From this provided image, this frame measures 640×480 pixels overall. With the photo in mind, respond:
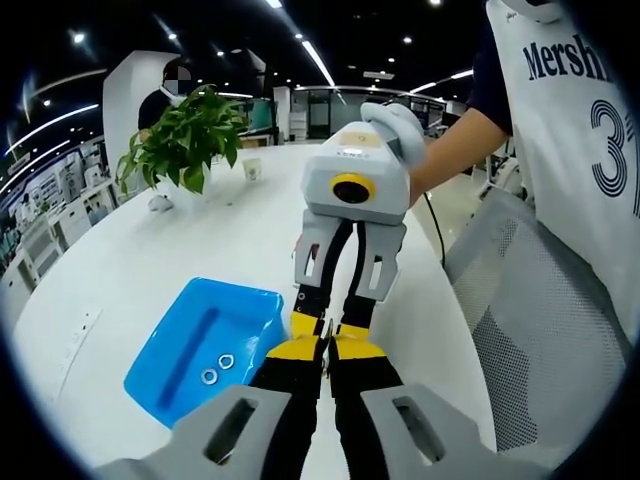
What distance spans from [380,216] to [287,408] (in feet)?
0.441

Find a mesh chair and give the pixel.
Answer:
(530, 299)

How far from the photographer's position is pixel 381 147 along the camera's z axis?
114 mm

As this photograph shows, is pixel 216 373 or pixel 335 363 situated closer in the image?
pixel 335 363

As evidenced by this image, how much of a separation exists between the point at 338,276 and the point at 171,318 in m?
0.233

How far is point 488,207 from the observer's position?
255 mm

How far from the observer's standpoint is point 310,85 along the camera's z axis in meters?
5.065

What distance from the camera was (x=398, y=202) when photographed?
132mm

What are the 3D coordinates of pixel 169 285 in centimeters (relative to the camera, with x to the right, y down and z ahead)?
(-25.7, 7.3, 27.7)

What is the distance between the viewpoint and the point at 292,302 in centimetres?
26.6

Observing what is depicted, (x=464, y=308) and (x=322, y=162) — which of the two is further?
(x=464, y=308)

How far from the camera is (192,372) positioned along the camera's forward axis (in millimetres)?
164

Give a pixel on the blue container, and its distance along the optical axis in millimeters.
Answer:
(246, 310), 227 millimeters

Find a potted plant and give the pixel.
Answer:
[184,139]

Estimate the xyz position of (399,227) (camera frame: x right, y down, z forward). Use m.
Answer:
(0.060, -0.011, 0.161)

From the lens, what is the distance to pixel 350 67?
160.59 inches

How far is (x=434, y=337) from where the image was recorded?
211mm

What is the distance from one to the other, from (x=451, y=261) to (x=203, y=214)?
582 mm

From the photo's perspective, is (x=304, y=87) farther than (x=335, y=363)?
Yes

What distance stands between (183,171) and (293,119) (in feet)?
20.803
